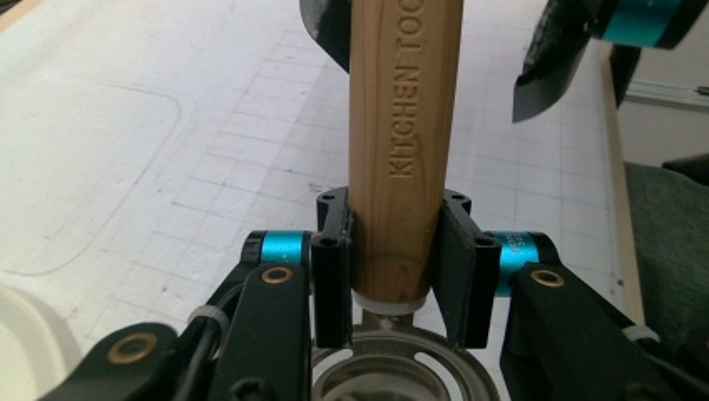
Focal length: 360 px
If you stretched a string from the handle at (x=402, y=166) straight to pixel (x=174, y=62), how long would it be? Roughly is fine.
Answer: ~28 centimeters
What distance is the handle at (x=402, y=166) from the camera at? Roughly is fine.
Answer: ~8 centimeters
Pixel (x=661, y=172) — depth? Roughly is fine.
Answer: ~29 centimeters
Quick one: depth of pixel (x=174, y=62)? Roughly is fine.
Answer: ~29 centimeters
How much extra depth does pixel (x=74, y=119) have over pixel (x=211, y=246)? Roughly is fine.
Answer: ~6 centimeters
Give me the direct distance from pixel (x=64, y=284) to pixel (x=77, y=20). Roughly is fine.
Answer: ~28 centimeters
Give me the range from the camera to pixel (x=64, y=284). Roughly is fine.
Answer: ~19 centimeters
